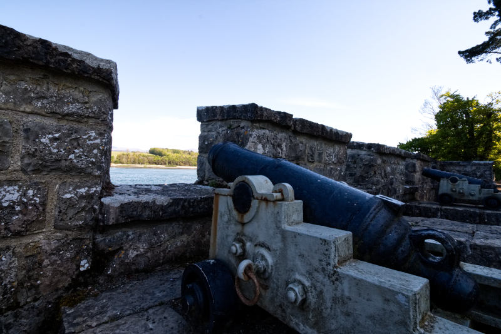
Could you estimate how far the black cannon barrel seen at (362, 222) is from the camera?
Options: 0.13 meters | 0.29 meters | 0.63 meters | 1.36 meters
1.36 meters
